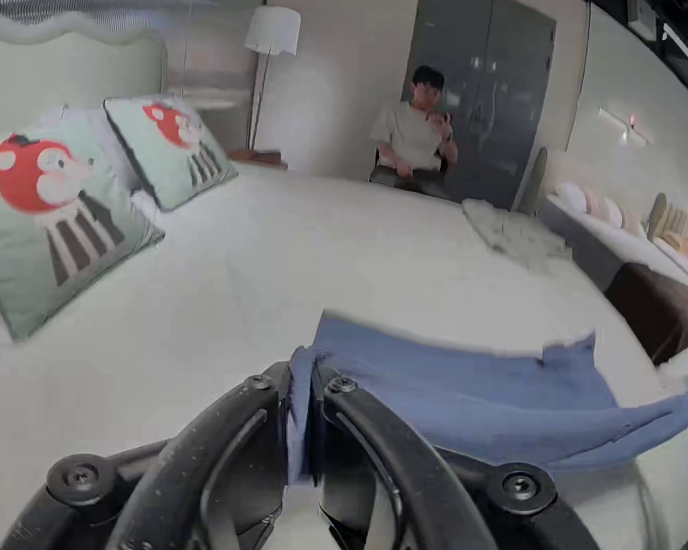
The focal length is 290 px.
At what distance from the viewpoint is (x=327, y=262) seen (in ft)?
2.186

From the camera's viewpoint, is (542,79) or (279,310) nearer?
(279,310)

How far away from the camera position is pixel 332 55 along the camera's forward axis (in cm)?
212.0

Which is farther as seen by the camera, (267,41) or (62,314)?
(267,41)

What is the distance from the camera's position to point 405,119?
1.603 metres

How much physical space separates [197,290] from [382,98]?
2.532 m

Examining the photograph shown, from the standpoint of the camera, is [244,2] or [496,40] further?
[496,40]

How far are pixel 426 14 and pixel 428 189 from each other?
1921 mm

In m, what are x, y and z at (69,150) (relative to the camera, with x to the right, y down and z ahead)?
(-0.560, -0.244, 0.383)

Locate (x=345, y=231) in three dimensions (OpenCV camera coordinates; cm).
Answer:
(0.6, -12.1, 81.6)

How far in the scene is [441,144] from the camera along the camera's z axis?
1.628 m

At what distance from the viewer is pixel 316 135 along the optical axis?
2.541 meters

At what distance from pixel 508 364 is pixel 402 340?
21.0 centimetres

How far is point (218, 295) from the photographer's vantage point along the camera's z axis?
0.502 metres

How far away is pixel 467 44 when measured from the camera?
6.495 feet

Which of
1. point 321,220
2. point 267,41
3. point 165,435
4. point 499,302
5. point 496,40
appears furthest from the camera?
point 496,40

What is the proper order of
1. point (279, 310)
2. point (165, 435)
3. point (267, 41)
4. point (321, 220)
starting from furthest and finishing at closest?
1. point (267, 41)
2. point (321, 220)
3. point (279, 310)
4. point (165, 435)

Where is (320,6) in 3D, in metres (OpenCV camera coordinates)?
(-0.131, -2.365, 1.858)

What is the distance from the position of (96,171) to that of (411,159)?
1530 mm

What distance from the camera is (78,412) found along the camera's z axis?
0.247 m

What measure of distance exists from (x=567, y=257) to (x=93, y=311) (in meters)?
1.503

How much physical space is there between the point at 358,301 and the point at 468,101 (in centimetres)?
265.2

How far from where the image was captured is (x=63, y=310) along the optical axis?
0.354 m
